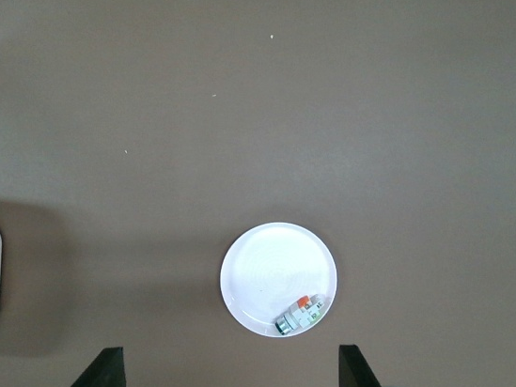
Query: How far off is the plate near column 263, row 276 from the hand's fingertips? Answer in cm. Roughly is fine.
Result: 42 cm
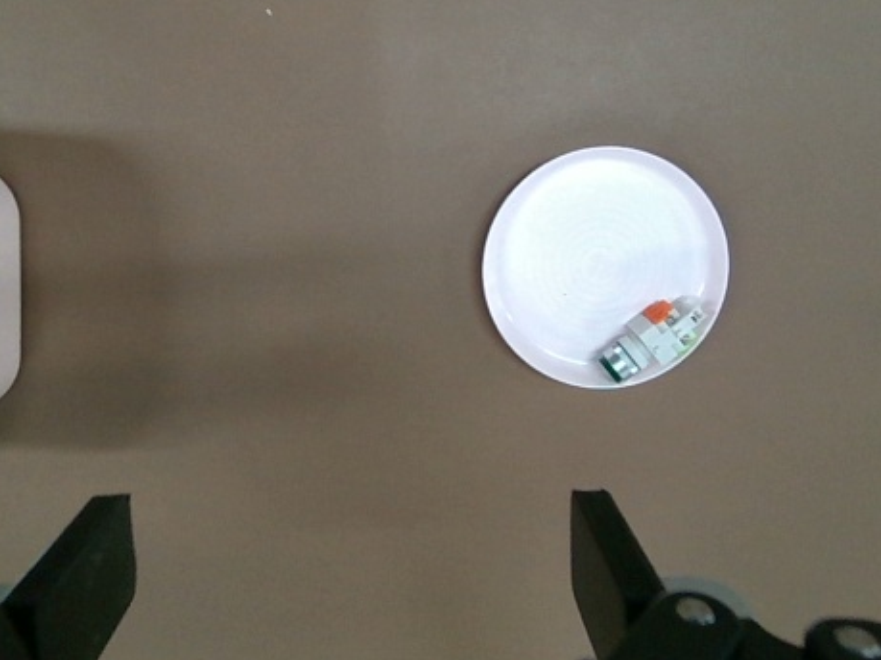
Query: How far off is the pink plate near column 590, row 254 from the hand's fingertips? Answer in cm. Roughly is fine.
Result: 44 cm
